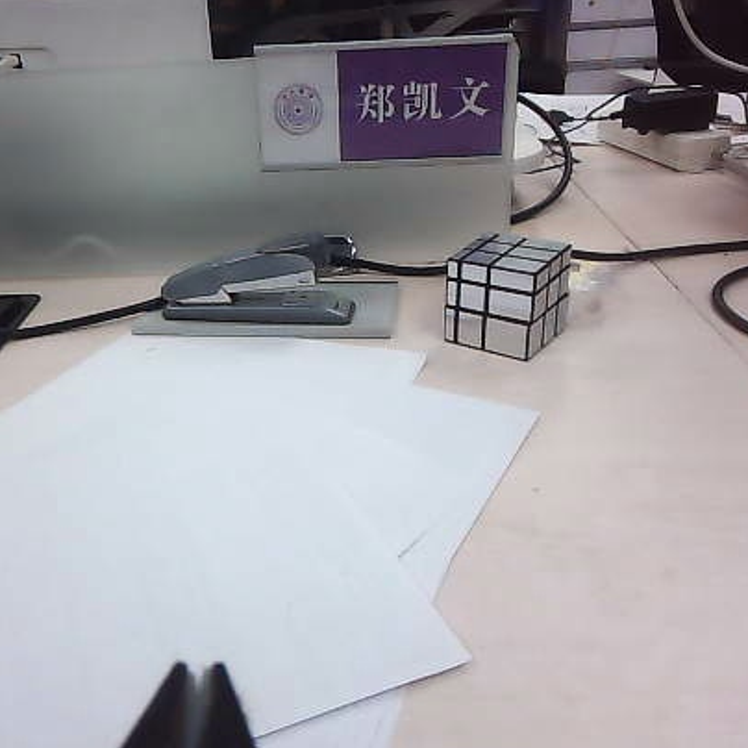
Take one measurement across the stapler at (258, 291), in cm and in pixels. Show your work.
Real span ≈ 5.4 cm
Edges: (258, 247), (258, 323)
Span in pixels = 323 − 247 = 76 px
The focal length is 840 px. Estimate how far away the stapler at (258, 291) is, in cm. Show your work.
Distance from the camera = focal length × real span ÷ span in pixels = 840 × 5.4 ÷ 76 = 59.7 cm
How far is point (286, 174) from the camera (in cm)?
64.6
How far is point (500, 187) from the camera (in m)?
0.638
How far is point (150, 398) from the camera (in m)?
0.502
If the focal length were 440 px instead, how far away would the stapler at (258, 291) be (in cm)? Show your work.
Distance from the camera = focal length × real span ÷ span in pixels = 440 × 5.4 ÷ 76 = 31.3 cm
